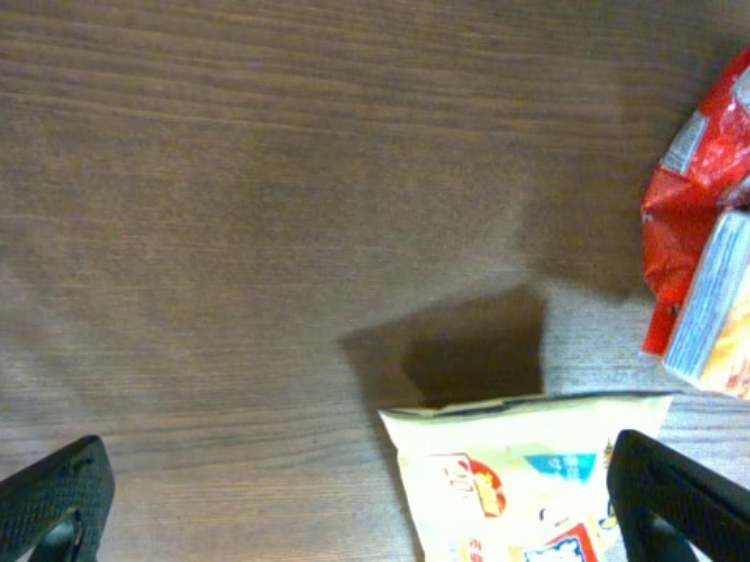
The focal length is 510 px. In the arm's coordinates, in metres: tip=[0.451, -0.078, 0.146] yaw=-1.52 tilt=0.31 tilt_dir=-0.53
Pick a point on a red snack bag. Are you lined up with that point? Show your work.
Red snack bag: at (717, 145)
Where the gripper would land: (307, 288)
Gap right in the picture ≈ 0.184 m
Gap up in the picture ≈ 0.069 m
Picture right, in the arm's axes = (cos(yaw), sin(yaw)) = (cos(-1.52), sin(-1.52)) = (0.051, -0.999)
Picture up, in the arm's axes = (-sin(yaw), cos(yaw)) = (0.999, 0.051)
Move = gap right × picture right + gap up × picture up = 0.184 × (0.051, -0.999) + 0.069 × (0.999, 0.051) = (0.078, -0.180) m
Goal = tip + move = (0.451, -0.078) + (0.078, -0.180) = (0.529, -0.258) m
Length of the move = √(0.078² + (-0.180)²) = 0.196 m
Lined up (within 0.02 m)? 0.196 ≥ 0.02, so no
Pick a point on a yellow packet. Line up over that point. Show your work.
Yellow packet: at (503, 459)
Where the gripper would land: (307, 288)
Gap right in the picture ≈ 0.085 m
Gap up in the picture ≈ -0.073 m
Picture right, in the arm's axes = (cos(yaw), sin(yaw)) = (cos(-1.52), sin(-1.52)) = (0.051, -0.999)
Picture up, in the arm's axes = (-sin(yaw), cos(yaw)) = (0.999, 0.051)
Move = gap right × picture right + gap up × picture up = 0.085 × (0.051, -0.999) + (-0.073) × (0.999, 0.051) = (-0.069, -0.089) m
Goal = tip + move = (0.451, -0.078) + (-0.069, -0.089) = (0.382, -0.167) m
Length of the move = √((-0.069)² + (-0.089)²) = 0.113 m
Lined up already (within 0.02 m)? 0.113 ≥ 0.02, so no
